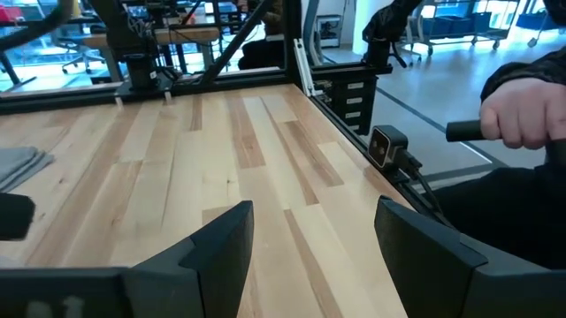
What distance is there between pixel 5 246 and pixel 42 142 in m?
0.271

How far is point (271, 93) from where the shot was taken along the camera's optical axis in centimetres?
69.6

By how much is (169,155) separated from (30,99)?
0.471 meters

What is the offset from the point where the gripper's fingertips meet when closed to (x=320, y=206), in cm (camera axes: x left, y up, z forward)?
(-3.1, -3.4, 23.0)

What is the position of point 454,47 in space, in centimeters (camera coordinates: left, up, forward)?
(-318.9, 217.3, 538.1)

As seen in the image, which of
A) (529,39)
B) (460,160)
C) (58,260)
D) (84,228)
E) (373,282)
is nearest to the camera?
(373,282)

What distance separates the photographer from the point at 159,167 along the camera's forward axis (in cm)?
42.1

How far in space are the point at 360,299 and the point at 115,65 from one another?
77.90 inches

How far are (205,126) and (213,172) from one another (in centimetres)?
16.5

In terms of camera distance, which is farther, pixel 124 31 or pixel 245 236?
pixel 124 31

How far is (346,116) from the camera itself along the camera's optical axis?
0.832 m

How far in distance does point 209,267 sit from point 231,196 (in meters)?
0.302

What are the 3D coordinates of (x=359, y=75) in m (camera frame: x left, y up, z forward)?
(-0.202, 0.237, 0.784)

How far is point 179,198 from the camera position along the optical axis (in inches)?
14.12

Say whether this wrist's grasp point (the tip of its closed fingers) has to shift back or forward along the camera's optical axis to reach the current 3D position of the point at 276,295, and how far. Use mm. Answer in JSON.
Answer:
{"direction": "forward", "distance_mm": 134}

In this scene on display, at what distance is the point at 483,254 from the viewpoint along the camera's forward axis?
0.062 m

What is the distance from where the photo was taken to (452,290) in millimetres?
63

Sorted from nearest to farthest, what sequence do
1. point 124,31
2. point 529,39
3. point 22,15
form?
point 124,31 → point 22,15 → point 529,39

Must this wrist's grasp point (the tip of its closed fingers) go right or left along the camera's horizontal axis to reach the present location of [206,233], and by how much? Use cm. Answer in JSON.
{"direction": "left", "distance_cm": 3.1}

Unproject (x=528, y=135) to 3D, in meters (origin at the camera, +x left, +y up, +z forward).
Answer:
(-0.264, 0.028, 0.308)

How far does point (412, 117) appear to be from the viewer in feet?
8.879

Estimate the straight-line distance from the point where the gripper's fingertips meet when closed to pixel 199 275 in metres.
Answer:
0.058

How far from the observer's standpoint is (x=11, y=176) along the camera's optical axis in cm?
39.4

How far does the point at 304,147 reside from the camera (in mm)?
462

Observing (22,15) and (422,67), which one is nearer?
(22,15)

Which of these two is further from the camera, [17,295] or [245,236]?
[245,236]

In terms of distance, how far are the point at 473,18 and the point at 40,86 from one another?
614.2cm
